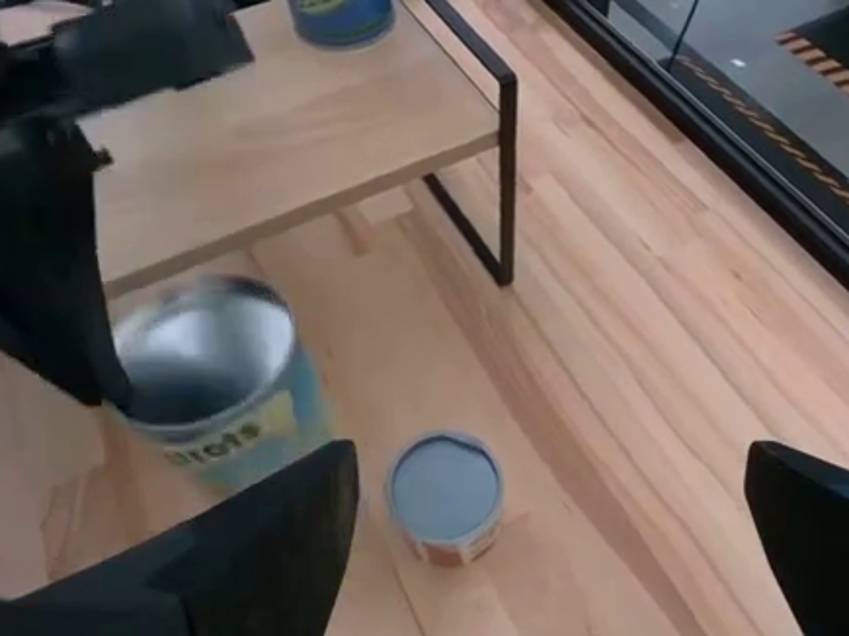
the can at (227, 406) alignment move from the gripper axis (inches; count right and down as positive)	(-4.1, 1.5)
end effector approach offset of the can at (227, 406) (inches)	4.0
